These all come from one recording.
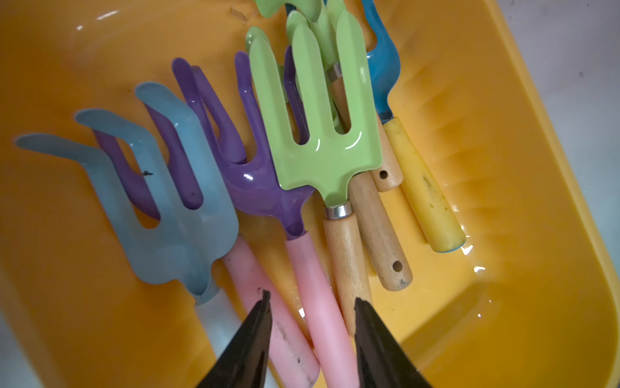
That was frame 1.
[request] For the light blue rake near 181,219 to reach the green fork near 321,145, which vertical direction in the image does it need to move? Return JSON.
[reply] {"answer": "up"}
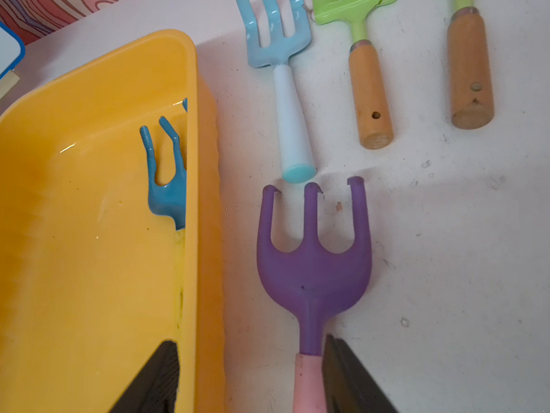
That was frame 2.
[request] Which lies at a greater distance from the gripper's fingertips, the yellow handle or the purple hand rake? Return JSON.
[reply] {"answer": "yellow handle"}
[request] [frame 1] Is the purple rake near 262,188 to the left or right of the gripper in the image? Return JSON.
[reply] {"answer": "left"}
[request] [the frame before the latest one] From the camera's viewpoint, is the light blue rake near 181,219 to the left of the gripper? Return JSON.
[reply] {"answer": true}
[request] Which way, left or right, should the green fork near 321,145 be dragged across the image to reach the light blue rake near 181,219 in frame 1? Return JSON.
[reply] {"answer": "left"}
